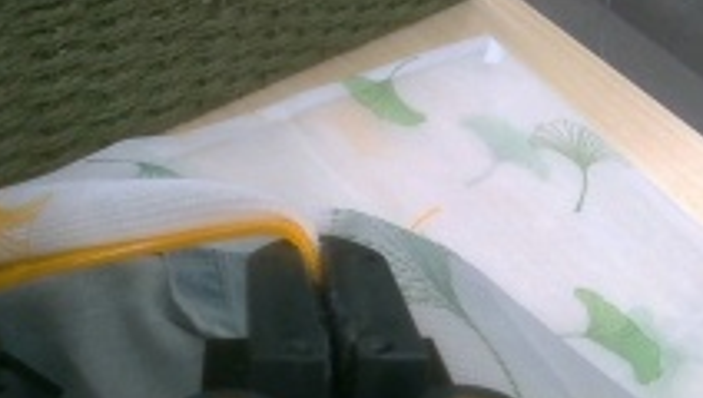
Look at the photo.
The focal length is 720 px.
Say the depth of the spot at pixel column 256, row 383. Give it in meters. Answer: Maybe 0.076m.
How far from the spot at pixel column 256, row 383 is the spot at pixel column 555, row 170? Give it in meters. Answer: About 0.359m apart.
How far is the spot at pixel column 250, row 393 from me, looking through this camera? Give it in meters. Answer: Close to 0.071m.
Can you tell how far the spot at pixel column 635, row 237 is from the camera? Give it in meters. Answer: About 0.397m from the camera.
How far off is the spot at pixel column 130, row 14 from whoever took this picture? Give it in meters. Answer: That's 0.289m.
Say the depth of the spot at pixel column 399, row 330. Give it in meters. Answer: Roughly 0.083m from the viewpoint.
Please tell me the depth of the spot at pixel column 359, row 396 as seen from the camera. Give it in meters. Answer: It's 0.078m away.
